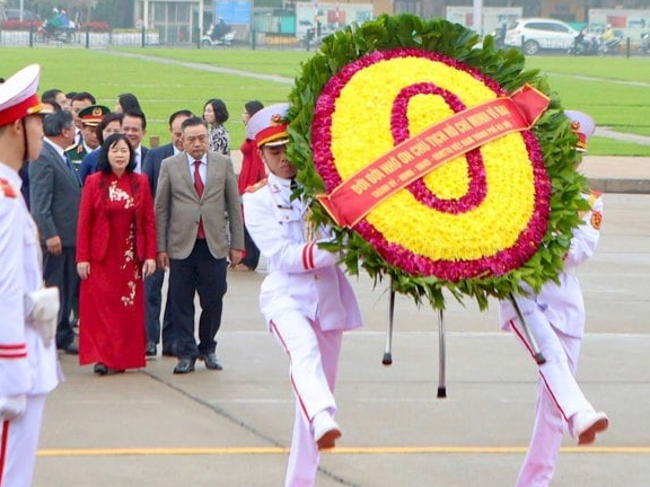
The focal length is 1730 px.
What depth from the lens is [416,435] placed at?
8.62 metres

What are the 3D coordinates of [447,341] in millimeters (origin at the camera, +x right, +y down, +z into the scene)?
(823, 656, 11685)

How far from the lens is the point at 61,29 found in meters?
78.8

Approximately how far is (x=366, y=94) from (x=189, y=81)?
40.1 metres

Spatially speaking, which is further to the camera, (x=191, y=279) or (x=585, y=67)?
(x=585, y=67)

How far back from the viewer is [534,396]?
9.83 m

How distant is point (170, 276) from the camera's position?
10.6 m

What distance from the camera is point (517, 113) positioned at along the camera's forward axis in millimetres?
6629

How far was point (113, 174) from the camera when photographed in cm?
1028

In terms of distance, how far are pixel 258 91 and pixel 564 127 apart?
1399 inches

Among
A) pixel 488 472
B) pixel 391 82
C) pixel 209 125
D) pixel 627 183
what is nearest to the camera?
pixel 391 82

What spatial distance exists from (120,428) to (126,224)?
1.98 m

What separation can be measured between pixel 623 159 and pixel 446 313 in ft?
51.6

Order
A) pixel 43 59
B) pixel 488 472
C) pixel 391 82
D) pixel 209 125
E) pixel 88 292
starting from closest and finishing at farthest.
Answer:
pixel 391 82, pixel 488 472, pixel 88 292, pixel 209 125, pixel 43 59

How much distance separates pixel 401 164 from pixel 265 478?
1877 millimetres

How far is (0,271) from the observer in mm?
5218

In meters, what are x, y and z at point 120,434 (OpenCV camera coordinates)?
(-1.00, 0.93, 8.44)

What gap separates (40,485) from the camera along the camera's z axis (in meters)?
7.34

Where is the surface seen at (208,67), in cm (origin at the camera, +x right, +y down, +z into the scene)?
(-382, -579, 5636)

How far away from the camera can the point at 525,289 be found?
259 inches

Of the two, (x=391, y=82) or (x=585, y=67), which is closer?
(x=391, y=82)

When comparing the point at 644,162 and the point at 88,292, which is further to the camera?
the point at 644,162

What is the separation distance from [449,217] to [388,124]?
42 centimetres
